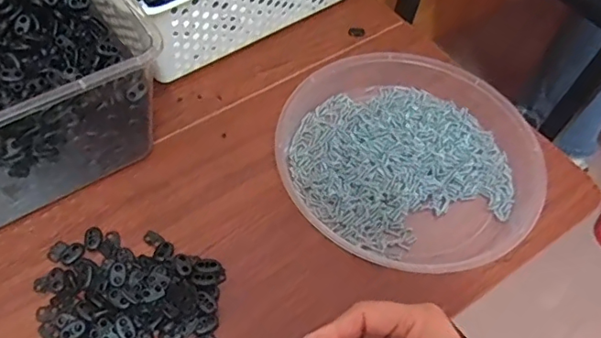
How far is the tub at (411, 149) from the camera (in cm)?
49.3
